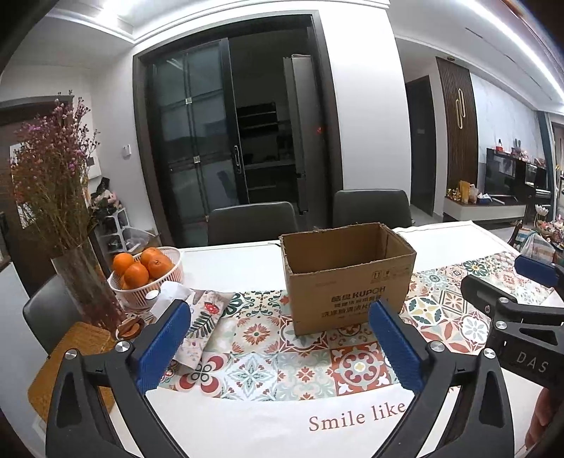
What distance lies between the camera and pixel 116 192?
153.3 centimetres

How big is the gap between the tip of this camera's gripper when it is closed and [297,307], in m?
0.23

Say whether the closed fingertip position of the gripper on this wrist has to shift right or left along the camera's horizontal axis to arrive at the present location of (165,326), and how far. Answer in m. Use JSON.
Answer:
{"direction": "left", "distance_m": 0.054}

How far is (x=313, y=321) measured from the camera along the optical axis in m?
0.37

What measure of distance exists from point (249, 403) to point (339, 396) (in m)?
0.14

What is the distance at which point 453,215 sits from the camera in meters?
2.05

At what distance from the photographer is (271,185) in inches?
120.18

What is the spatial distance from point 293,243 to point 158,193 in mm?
1636

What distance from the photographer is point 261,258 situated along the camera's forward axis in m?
0.68

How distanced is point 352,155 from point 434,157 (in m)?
1.97

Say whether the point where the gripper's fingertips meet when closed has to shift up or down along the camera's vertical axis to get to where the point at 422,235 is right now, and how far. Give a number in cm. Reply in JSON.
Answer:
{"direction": "up", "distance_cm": 4.9}

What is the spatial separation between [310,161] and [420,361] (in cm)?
174.3

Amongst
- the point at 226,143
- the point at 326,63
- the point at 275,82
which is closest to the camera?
the point at 326,63

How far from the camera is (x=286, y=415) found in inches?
9.42

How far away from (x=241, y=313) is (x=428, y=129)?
3373mm

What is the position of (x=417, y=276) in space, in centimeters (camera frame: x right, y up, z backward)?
(36.5, -9.7, -48.3)

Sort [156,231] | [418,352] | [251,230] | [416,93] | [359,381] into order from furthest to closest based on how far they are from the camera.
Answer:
[416,93] → [156,231] → [251,230] → [359,381] → [418,352]

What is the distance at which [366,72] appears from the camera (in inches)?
44.22

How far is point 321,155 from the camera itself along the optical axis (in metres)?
1.62

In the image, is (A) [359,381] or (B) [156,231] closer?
(A) [359,381]

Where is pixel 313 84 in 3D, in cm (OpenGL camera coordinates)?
(26.3, 121.3, -136.7)

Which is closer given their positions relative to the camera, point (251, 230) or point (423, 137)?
point (251, 230)

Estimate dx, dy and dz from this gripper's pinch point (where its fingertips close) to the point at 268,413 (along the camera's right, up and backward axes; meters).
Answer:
(-0.017, -0.223, -0.115)

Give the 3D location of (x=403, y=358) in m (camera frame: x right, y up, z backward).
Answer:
(0.053, -0.051, -0.071)

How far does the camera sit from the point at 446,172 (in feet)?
6.88

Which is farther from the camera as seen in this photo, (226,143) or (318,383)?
(226,143)

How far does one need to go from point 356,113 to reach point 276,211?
3.437ft
